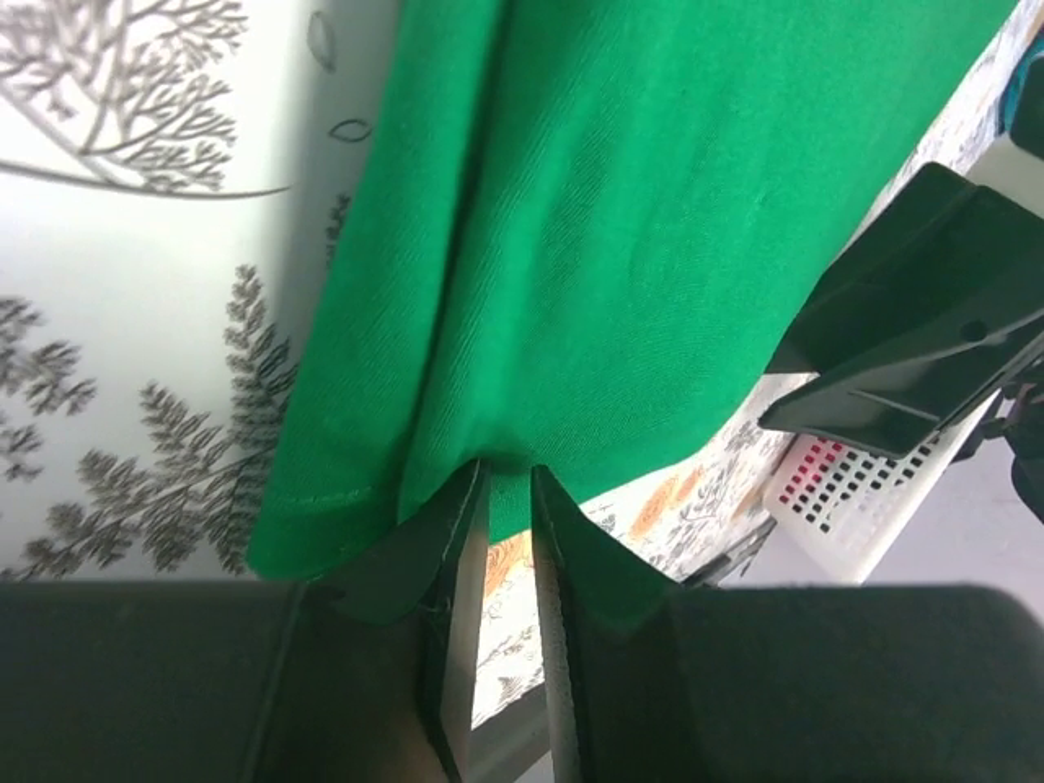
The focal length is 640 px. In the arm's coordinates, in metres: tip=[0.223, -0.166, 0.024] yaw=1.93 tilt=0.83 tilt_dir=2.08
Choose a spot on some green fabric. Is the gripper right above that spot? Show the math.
Green fabric: pixel (610, 191)
Where the gripper would land: (498, 471)
Error right in the picture ≈ 0.028 m
Error up in the picture ≈ 0.061 m
Picture right, in the arm's axes = (cos(yaw), sin(yaw)) = (cos(1.93), sin(1.93)) = (-0.352, 0.936)
Picture up, in the arm's axes = (-sin(yaw), cos(yaw)) = (-0.936, -0.352)
Move = error right × picture right + error up × picture up = 0.028 × (-0.352, 0.936) + 0.061 × (-0.936, -0.352) = (-0.067, 0.005) m
Target = tip + move = (0.223, -0.166) + (-0.067, 0.005) = (0.156, -0.161) m
Distance to move = √((-0.067)² + 0.005²) = 0.067 m
Lined up (within 0.02 m)? 0.067 ≥ 0.02, so no
